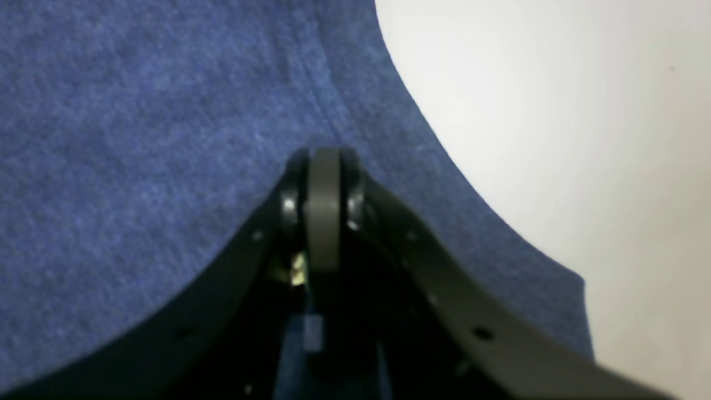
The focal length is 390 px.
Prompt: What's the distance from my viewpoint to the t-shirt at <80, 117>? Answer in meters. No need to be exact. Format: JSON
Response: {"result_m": 0.12}

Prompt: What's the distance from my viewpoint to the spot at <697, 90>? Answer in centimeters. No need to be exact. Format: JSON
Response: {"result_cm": 13}

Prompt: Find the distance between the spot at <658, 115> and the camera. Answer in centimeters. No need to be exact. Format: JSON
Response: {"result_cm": 13}

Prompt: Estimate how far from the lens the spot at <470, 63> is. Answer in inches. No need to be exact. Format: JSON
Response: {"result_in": 5}

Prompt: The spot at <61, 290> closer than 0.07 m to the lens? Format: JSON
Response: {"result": false}

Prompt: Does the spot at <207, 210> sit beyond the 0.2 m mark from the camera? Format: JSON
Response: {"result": false}

